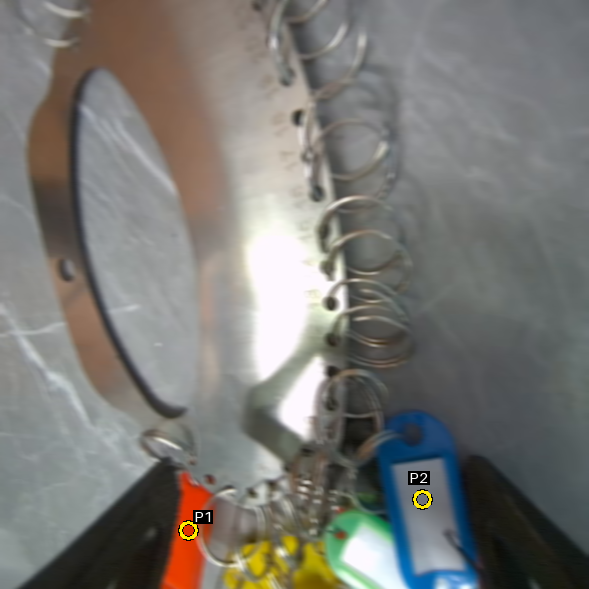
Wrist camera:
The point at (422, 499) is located 2.9 cm from the end effector's fingertips.
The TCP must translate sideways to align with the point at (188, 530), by 4.4 cm to the left.
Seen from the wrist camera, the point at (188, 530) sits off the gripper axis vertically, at 3.3 cm down.
